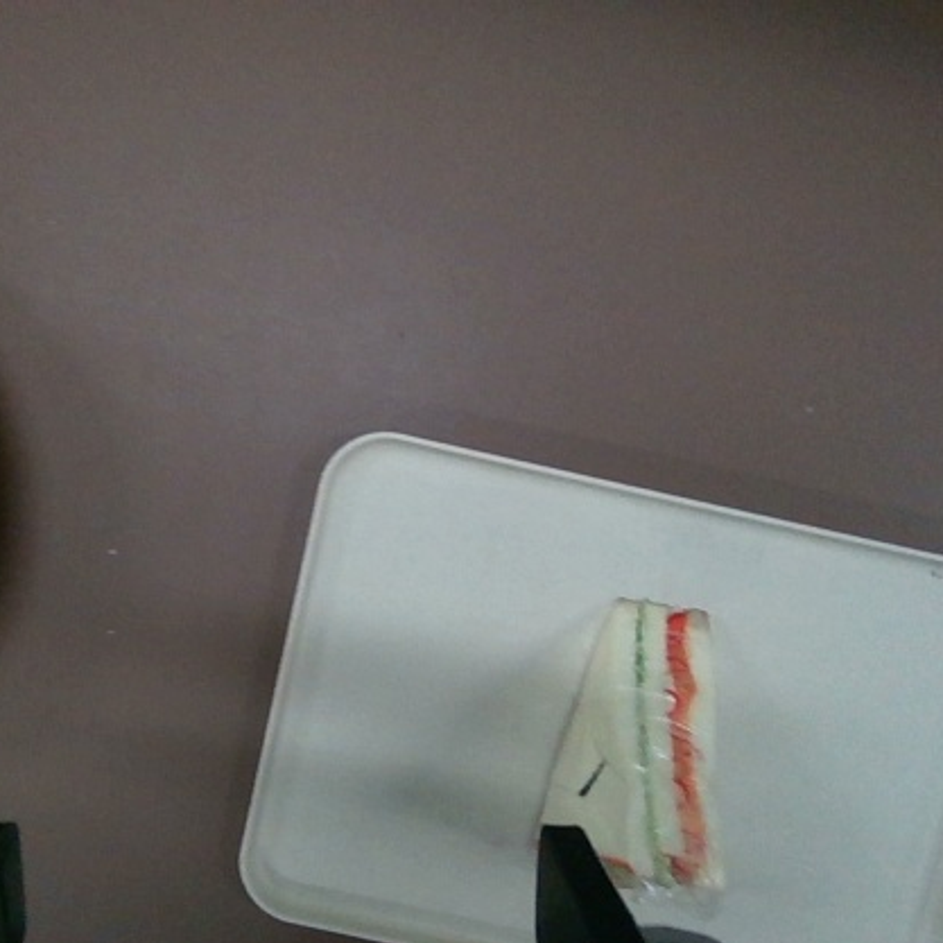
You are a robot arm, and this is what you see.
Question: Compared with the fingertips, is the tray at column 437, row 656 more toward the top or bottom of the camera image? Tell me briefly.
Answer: The tray at column 437, row 656 is closer to the top edge than the fingertips.

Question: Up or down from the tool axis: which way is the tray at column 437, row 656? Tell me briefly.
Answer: Move down.

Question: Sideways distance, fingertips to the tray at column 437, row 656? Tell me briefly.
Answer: 5.9 cm right.

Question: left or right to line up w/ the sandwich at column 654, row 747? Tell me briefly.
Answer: Right, that's it.

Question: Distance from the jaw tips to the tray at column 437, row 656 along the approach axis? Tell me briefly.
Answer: Close to 29.2 cm.

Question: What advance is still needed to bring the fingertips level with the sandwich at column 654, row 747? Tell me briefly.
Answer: 23.7 cm along the approach axis.

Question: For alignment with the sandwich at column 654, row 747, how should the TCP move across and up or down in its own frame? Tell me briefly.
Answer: Move 15.6 cm right and 7.9 cm down.

